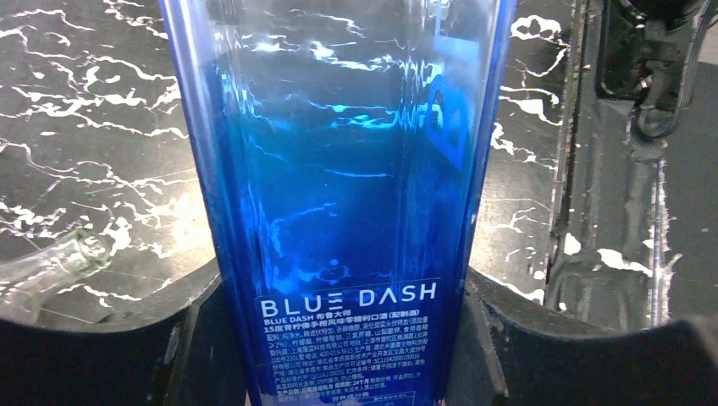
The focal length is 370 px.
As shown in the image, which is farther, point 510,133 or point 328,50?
point 510,133

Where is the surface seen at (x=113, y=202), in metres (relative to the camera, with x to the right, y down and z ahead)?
(-0.189, -0.003, 0.286)

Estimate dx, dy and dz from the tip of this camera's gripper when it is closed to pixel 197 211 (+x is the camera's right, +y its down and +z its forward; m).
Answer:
(-0.117, -0.014, 0.133)

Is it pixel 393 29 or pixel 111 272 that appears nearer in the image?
pixel 393 29

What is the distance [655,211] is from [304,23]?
316mm

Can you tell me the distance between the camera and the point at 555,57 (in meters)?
0.31

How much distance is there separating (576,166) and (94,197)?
1.246 ft

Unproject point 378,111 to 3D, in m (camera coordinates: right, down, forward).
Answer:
(0.005, -0.019, 0.071)

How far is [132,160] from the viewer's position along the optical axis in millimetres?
295

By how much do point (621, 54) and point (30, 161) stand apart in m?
0.50

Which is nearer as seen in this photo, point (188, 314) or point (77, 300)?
point (188, 314)

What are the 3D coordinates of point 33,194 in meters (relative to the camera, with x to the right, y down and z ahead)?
(-0.256, -0.010, 0.290)

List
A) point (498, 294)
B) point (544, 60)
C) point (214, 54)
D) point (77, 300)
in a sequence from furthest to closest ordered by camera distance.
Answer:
point (544, 60)
point (77, 300)
point (498, 294)
point (214, 54)

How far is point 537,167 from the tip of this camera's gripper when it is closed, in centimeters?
20.3

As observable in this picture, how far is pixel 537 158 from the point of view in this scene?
0.28m

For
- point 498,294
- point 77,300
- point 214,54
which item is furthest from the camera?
point 77,300

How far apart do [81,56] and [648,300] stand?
1.629 feet

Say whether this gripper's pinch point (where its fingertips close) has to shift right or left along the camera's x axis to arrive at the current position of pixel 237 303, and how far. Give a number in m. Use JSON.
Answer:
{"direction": "left", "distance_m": 0.025}

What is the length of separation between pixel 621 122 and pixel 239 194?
1.078 ft

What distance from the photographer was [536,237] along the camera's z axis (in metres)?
0.27

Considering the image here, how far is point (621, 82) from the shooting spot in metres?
0.29

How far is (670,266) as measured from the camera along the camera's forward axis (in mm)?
260

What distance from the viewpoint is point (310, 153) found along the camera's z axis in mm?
73

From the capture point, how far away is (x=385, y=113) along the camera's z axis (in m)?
0.07

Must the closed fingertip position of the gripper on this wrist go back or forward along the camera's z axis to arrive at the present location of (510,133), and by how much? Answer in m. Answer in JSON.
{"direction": "forward", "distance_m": 0.141}

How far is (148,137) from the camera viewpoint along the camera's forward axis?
299mm

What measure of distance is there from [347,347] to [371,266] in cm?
2.3
